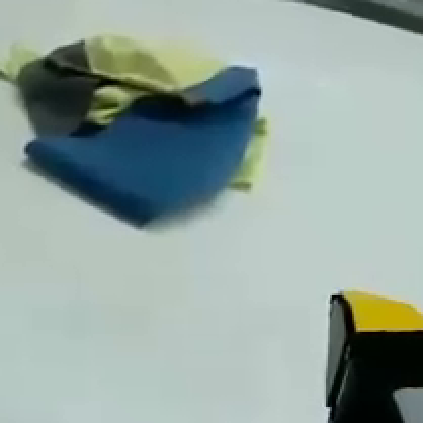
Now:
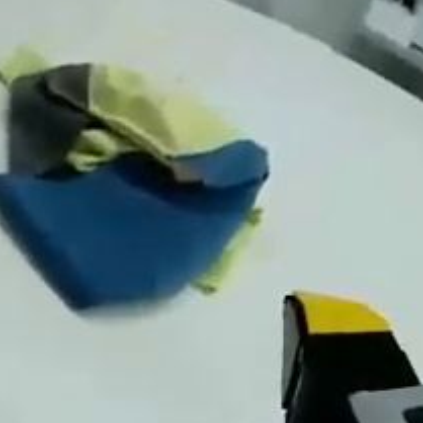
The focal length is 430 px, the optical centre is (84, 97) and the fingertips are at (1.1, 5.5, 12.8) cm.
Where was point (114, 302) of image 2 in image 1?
[168, 212]
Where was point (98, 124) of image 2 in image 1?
[107, 81]
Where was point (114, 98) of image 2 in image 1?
[113, 60]
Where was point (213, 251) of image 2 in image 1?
[237, 154]
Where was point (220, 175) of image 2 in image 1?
[223, 92]
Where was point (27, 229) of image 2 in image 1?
[73, 175]
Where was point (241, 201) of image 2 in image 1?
[246, 111]
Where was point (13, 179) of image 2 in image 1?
[48, 140]
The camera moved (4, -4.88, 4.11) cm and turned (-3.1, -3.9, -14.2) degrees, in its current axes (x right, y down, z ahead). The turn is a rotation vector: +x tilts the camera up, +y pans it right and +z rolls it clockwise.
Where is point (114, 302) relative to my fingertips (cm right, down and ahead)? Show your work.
Same point in image 1: (168, 212)
Lens distortion: too large to triangulate
Depth by eye ≈ 23.8 cm
Right of the camera ≈ 1.8 cm
Down from the camera ≈ 12.4 cm
Offset = (right, down, depth) - fingertips = (1.8, 12.4, 23.8) - (1.1, 5.5, 12.8) = (0.7, 6.9, 11.0) cm
Between the fingers? no
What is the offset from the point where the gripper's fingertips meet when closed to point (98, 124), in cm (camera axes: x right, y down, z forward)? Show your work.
Same point in image 1: (107, 81)
Lens distortion: small
Corrected for the turn = (107, 81) rotated by (3.1, 3.9, 14.2) degrees = (142, 68)
Parallax in y = 68 - 124 = -56 px
Pixels from centre = 68 - 97 = -29 px
Depth = (focal length · move down - pixels from centre · move ahead) / parallax = (430 · (-4.88) - (-29) · 4.11) / (-56) = (-2098.4 - (-119.19)) / (-56) = -1979.21 / (-56) = 35.3 cm
Right of the camera = (x - centre x) · depth / focal length = (98 - 84) · 35.3 / 430 = 1.1 cm
Down from the camera = (y - centre y) · depth / focal length = (124 - 97) · 35.3 / 430 = 2.2 cm
Offset = (right, down, depth) - fingertips = (1.1, 2.2, 35.3) - (1.1, 5.5, 12.8) = (0.0, -3.3, 22.5) cm
Between the fingers? no
